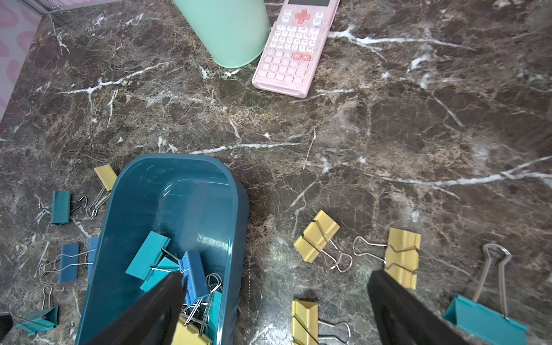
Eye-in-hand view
**To grab the blue clip located at (x=190, y=265), should the gripper head left or right in the camera's view?
Options: left | right**
left

**Which direction, right or left, do you sweep the teal binder clip located at (x=146, y=259) to get it farther from the gripper, as the camera sees it?
Options: right | left**
left

**Compared with the left side of the image, does the right side show more or less of the blue clip located at (x=190, y=265)?
Options: more | less**
less

**Which direction, right or left from the camera's perspective, does the pink calculator travel if someone pushes it directly toward the teal binder clip located at (x=146, y=259)?
Options: right | left**
left

